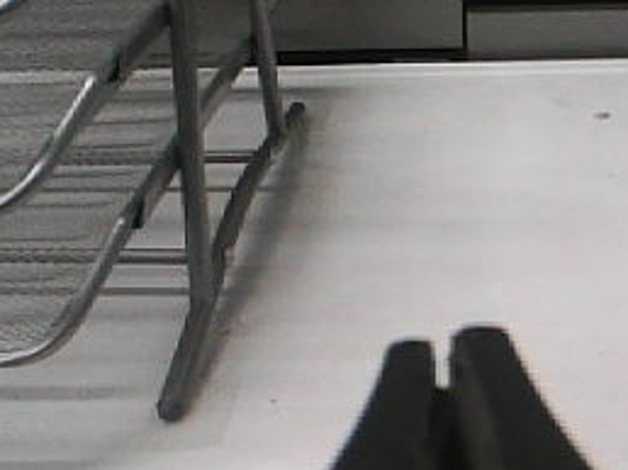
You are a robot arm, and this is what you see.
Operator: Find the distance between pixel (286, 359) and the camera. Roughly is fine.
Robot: 0.49 meters
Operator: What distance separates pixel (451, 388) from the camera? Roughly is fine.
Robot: 0.10 meters
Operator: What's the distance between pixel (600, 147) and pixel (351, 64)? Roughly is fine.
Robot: 0.20 meters
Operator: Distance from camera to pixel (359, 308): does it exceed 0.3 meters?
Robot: yep
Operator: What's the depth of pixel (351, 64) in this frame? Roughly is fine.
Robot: 0.77 meters
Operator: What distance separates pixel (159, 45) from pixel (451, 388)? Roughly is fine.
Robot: 0.38 meters
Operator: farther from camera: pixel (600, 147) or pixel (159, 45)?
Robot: pixel (600, 147)
